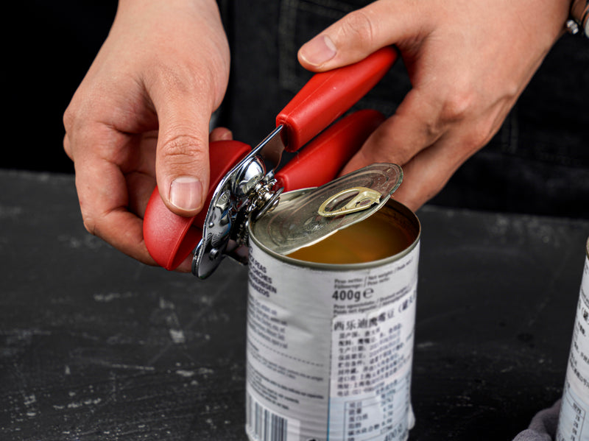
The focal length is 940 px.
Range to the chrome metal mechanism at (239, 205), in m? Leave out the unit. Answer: 0.415
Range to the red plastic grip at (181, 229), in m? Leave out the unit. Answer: 0.413
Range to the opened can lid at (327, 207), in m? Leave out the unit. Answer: 0.401
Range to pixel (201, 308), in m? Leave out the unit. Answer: 0.543
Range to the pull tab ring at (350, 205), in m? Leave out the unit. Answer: 0.388
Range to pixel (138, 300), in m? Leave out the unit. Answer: 0.547
